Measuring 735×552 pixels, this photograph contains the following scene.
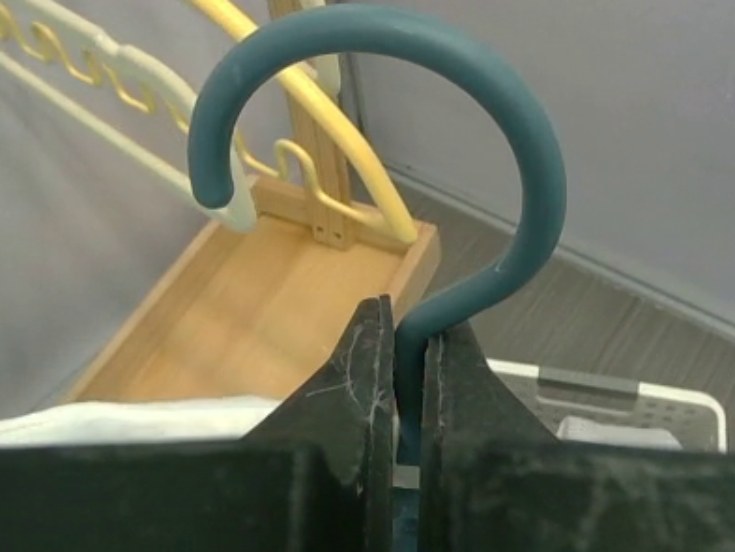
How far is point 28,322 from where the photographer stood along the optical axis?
712 mm

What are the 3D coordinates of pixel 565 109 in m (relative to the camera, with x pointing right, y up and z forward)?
(0.197, 0.165, 0.709)

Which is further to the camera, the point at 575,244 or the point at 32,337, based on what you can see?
the point at 575,244

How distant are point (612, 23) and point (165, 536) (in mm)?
658

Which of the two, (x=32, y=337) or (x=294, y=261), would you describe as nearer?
(x=32, y=337)

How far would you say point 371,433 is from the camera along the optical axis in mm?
84

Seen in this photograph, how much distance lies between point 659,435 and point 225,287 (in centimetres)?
46.5

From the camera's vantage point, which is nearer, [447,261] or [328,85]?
[328,85]

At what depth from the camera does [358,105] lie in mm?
920

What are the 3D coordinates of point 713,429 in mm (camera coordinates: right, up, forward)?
(263, -117, 544)

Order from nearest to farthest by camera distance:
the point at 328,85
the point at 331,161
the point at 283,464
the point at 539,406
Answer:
the point at 283,464, the point at 328,85, the point at 539,406, the point at 331,161

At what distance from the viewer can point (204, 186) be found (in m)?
0.114

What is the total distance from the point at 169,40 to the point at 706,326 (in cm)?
58.3

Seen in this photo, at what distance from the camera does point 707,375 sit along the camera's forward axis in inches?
25.97

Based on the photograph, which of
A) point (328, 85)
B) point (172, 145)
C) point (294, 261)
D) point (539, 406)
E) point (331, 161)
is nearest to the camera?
point (328, 85)

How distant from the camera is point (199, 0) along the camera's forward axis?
29.3 centimetres

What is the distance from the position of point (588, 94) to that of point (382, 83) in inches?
10.77

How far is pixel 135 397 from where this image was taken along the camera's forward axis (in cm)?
72.5

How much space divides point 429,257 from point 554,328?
0.477 feet

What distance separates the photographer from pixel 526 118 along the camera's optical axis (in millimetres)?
96

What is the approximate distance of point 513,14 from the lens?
671 mm

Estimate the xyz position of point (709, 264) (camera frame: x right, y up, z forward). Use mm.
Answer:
(347, 11, 719)

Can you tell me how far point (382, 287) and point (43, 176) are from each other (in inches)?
13.17
